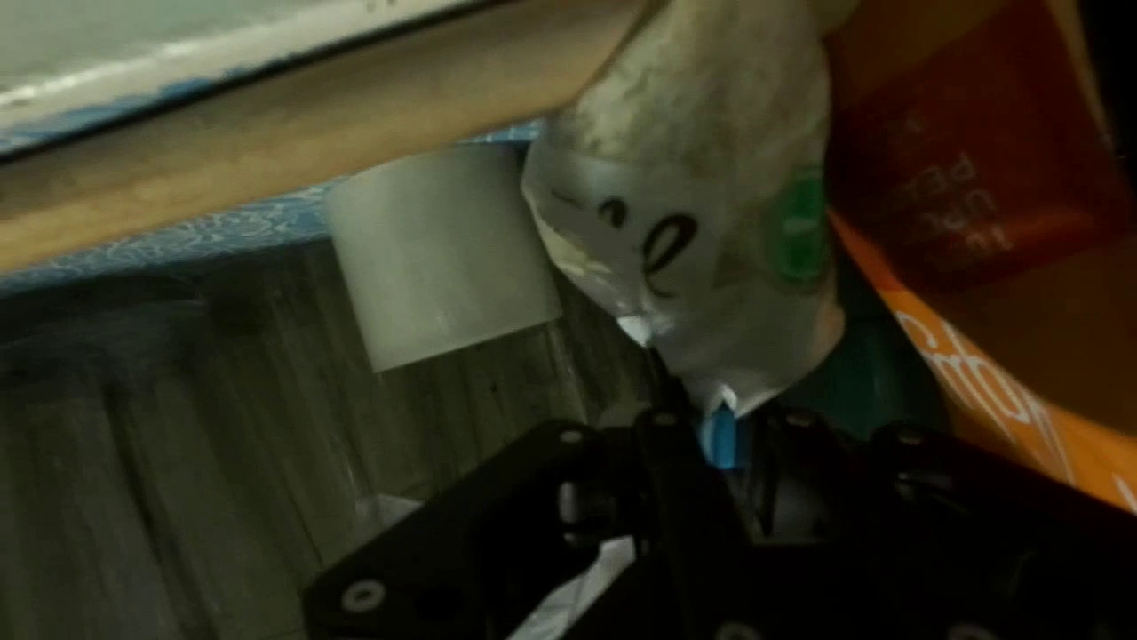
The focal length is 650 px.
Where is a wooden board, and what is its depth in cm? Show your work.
Location: (266, 134)
Edges: (301, 67), (335, 176)
Size in the image = √((335 − 301)² + (176 − 67)²) = 114 px
True size ≈ 1.6 cm
Distance from the camera = focal length × true size ÷ size in the image = 650 × 1.6 ÷ 114 = 9.1 cm
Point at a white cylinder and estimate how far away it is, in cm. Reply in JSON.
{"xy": [443, 259], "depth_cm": 16.4}
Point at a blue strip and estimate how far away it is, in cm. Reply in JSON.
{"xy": [724, 439], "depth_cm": 14.1}
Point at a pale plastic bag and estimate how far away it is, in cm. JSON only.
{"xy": [684, 204], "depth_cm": 11.4}
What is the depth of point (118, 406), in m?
0.204
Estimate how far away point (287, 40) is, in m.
0.085
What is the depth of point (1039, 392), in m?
0.130
